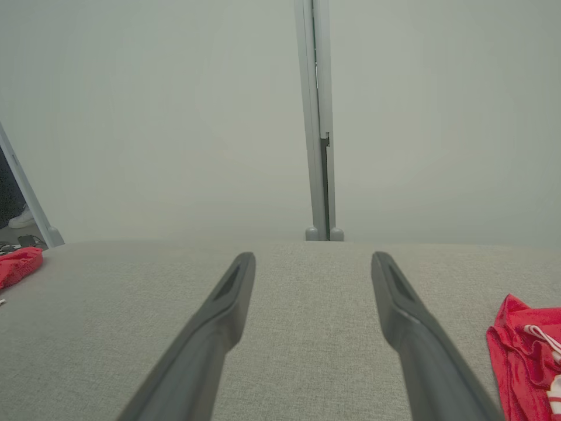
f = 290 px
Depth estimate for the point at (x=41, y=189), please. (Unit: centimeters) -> 106.1
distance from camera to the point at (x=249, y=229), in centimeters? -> 90.5
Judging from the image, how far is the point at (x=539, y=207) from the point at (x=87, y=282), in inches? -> 37.6
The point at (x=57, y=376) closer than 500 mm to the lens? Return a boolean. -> true
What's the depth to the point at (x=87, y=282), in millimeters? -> 455
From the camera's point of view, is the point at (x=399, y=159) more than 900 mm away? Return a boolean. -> false
